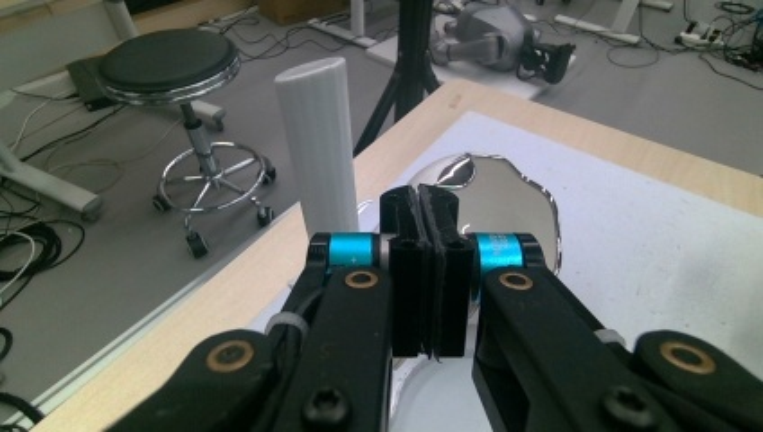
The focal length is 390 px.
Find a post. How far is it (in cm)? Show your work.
Pixel: (317, 143)
Edge pixels: (289, 148), (351, 143)
Span in pixels = √((351 - 289)² + (148 - 143)²) = 62 px
Physical span ≈ 1.9 cm
Distance = focal length × physical span / span in pixels = 390 × 1.9 / 62 = 12.0 cm
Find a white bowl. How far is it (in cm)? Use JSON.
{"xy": [436, 400], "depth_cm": 28.9}
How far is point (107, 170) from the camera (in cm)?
140.0
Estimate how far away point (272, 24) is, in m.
2.28
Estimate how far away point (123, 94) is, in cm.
83.9
